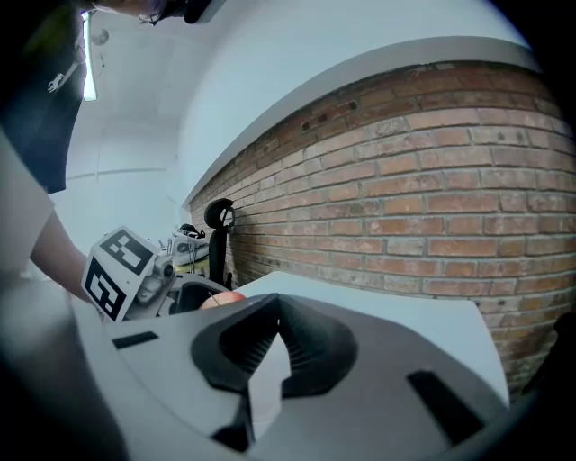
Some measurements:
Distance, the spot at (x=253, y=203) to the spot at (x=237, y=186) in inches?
about 8.4 in
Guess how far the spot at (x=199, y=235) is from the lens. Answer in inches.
about 44.3 in
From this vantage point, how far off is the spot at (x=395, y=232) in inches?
about 12.8 in
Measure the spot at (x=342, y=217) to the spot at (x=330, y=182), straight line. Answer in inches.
about 5.0 in
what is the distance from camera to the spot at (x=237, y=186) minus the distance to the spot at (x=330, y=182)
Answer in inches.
about 15.9 in
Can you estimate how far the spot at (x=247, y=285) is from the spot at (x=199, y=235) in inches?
about 34.3 in
